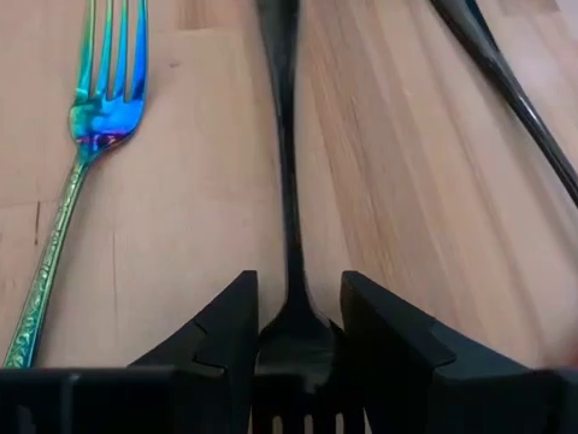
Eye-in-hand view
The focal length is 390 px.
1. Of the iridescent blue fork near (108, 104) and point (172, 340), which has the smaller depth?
It looks like point (172, 340) is nearer.
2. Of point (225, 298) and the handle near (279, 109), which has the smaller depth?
It looks like point (225, 298) is nearer.
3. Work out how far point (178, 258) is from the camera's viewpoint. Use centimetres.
11.0 centimetres, roughly.
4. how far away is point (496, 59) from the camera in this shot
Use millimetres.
Maybe 152 millimetres.
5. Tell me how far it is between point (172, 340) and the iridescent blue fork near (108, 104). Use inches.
About 3.6 inches.
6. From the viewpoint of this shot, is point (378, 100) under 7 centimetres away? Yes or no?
no
